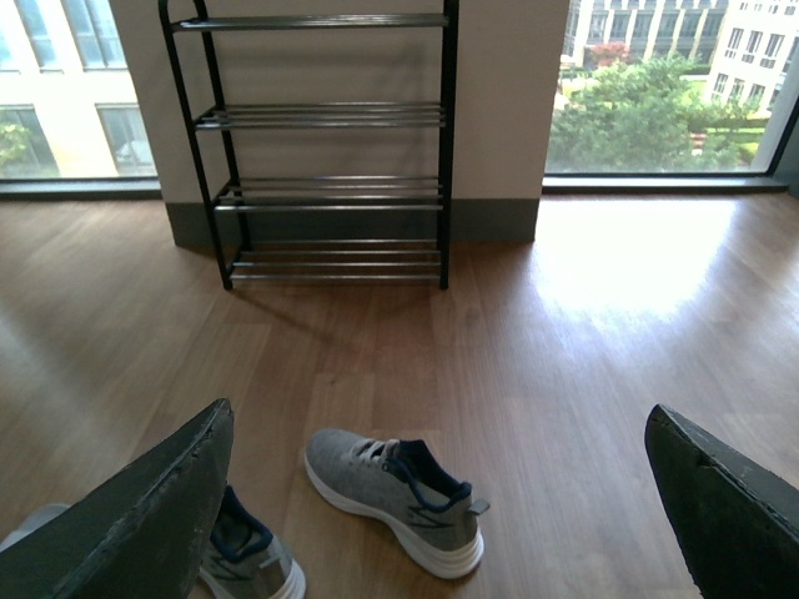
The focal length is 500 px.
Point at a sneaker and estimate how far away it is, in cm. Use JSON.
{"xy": [392, 481], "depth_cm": 55.0}
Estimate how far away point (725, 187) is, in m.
1.51
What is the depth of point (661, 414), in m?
0.10
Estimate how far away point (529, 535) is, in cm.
61.5
